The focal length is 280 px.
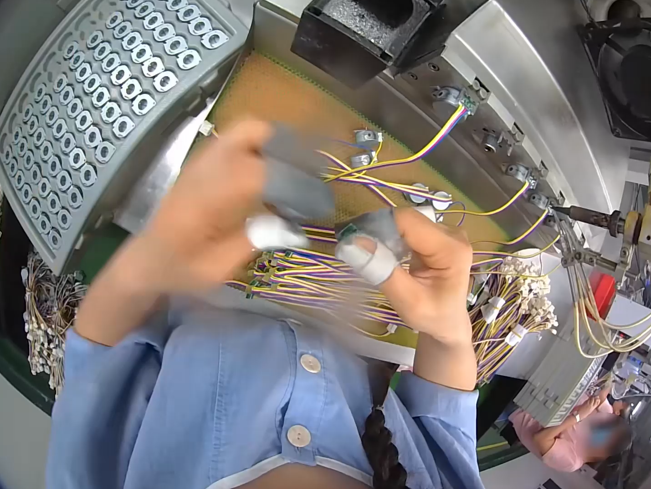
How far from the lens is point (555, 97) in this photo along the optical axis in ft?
0.41

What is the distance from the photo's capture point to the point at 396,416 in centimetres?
21.1

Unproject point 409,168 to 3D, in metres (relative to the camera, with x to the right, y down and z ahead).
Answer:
(0.102, -0.093, 0.321)

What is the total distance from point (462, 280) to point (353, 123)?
8.11 inches

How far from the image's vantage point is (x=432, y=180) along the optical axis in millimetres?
330

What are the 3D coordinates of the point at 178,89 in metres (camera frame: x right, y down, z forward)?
(-0.165, -0.165, 0.237)

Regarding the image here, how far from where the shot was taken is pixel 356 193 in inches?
12.68

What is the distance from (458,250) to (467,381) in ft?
0.70

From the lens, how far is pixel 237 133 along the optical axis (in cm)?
12.5

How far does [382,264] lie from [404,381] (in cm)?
22.6

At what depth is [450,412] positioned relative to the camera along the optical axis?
0.23 metres

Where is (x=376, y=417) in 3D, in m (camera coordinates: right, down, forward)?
(0.039, 0.144, 0.197)

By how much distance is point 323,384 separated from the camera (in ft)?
0.65

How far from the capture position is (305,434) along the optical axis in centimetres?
17.2

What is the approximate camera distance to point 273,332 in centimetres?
23.3

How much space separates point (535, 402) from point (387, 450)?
92.6cm

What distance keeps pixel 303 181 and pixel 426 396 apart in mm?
260
